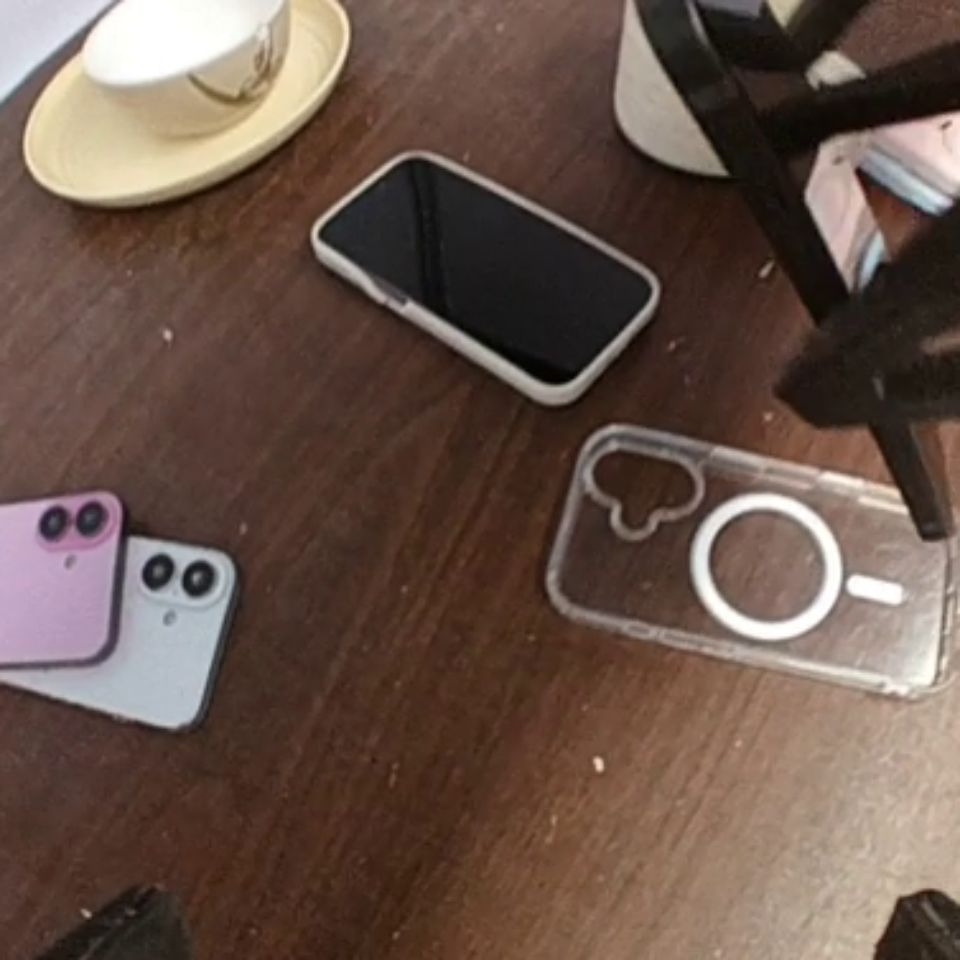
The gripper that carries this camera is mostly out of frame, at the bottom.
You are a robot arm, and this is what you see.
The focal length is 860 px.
The side offset from the fingertips to the purple phone works out to 212 millimeters to the left.
The lateral and vertical move bringing the gripper in line with the white mug at x=189, y=85 is 169 millimeters to the left and 126 millimeters up.
From the fingertips, the distance to the white case at x=551, y=393 comes to 255 millimeters.
Counting only the direction the gripper points, the white mug at x=189, y=85 is ahead of the jaw tips by 351 millimeters.
The gripper's remaining advance to be level with the purple phone is 198 millimeters.
